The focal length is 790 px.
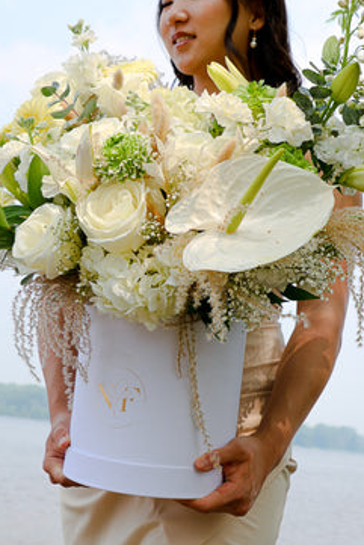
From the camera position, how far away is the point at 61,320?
169 centimetres

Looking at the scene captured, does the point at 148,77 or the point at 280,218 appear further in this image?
the point at 148,77

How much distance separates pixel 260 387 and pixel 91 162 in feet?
2.62

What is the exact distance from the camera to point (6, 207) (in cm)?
149

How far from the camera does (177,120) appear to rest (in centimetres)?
141

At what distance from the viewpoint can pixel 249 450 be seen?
157cm

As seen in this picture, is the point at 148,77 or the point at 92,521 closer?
the point at 148,77

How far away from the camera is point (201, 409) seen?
1.48m

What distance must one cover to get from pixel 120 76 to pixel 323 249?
50 cm

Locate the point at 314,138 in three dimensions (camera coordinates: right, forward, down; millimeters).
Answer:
(240, 1434, -243)

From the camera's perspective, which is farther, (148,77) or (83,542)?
(83,542)

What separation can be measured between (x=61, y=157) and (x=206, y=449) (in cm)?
60

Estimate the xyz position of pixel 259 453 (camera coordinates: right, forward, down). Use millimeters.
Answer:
(153, 1614, 361)

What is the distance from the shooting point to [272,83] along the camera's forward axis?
2176mm

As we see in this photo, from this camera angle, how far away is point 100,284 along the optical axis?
135 centimetres

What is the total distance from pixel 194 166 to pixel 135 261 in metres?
0.19

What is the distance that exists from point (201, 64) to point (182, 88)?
64 centimetres

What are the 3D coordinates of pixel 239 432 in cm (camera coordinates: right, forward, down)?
(13, 184, 36)

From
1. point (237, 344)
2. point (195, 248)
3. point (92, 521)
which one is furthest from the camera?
point (92, 521)

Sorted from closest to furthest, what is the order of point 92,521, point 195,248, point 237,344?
point 195,248, point 237,344, point 92,521

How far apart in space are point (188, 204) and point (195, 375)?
324mm

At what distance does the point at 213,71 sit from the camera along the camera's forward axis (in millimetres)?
1483

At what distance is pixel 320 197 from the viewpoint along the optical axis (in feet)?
4.29
